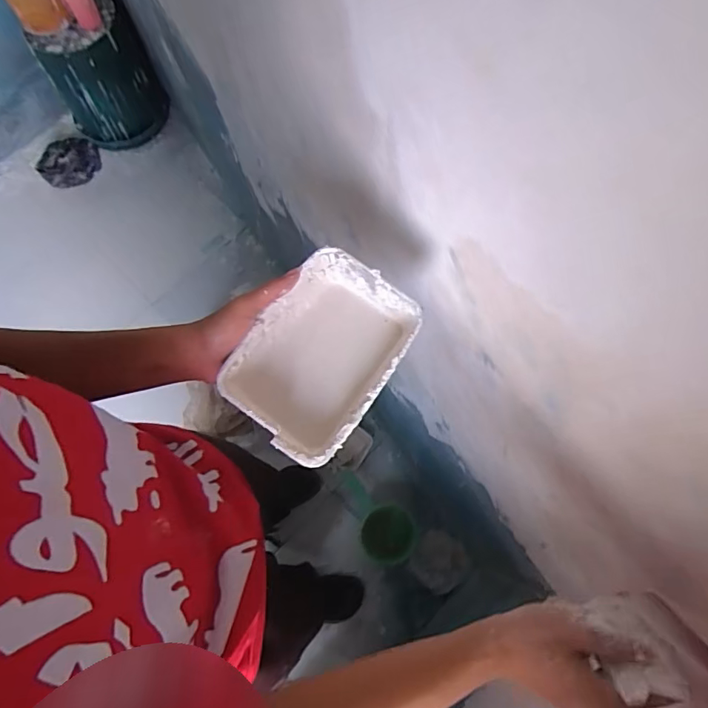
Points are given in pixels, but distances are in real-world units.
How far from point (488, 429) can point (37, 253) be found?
5.439ft

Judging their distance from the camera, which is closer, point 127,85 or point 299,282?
point 299,282

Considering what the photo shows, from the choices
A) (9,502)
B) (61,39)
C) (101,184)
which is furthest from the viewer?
(101,184)

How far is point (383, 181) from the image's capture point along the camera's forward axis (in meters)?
0.525

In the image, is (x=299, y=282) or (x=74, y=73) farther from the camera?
(x=74, y=73)

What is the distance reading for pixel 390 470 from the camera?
1.365 m

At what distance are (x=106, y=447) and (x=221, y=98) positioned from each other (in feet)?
2.941

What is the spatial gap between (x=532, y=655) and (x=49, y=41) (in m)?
1.690

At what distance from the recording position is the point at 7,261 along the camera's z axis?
1.651 meters

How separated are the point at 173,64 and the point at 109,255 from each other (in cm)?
68.2

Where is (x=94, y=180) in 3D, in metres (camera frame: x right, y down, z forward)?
(-0.839, -0.562, 1.613)

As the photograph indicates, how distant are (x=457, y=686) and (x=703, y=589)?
21.8cm

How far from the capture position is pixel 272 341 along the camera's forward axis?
0.474 m

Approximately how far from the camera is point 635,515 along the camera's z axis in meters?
0.442

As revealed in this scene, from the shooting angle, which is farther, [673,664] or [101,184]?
[101,184]

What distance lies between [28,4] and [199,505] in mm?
1485

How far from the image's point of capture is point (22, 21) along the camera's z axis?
1.297m

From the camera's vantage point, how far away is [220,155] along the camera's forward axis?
1607mm

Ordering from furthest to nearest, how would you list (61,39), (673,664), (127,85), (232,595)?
(127,85) > (61,39) > (232,595) > (673,664)

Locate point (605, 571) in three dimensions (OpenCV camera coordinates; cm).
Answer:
(27.7, 23.9, 55.0)

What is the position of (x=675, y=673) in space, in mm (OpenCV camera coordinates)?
(234, 233, 364)

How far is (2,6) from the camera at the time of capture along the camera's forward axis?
1.281 meters

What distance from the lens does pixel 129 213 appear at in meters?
1.644
